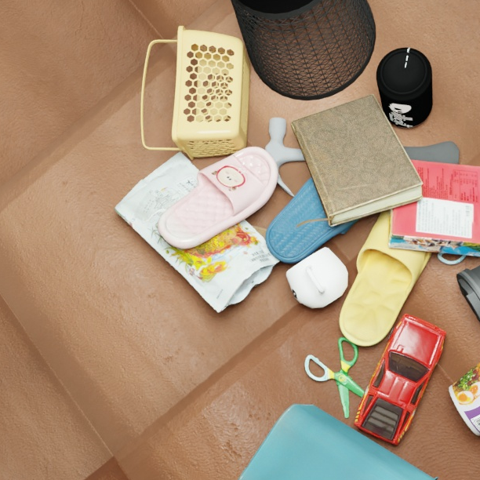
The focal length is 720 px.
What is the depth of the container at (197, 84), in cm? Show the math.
Edges: (190, 29), (190, 159)
Physical size parallel to the image plane ≈ 20.9 cm
Size in pixels = 159 - 29 = 130 px
Distance = focal length × physical size / size in pixels = 720 × 20.9 / 130 = 115.8 cm
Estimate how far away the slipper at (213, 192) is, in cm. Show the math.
Edges: (158, 230), (276, 164)
Physical size parallel to the image plane ≈ 21.0 cm
Size in pixels = √((276 - 158)² + (230 - 164)²) = 135 px
Distance = focal length × physical size / size in pixels = 720 × 21.0 / 135 = 112.0 cm
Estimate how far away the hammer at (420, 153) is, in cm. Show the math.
Edges: (268, 135), (458, 160)
Physical size parallel to the image plane ≈ 30.7 cm
Size in pixels = √((458 - 268)² + (160 - 135)²) = 192 px
Distance = focal length × physical size / size in pixels = 720 × 30.7 / 192 = 115.1 cm
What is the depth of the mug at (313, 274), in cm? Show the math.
Edges: (293, 296), (344, 264)
Physical size parallel to the image plane ≈ 9.1 cm
Size in pixels = √((344 - 293)² + (296 - 264)²) = 60 px
Distance = focal length × physical size / size in pixels = 720 × 9.1 / 60 = 109.2 cm
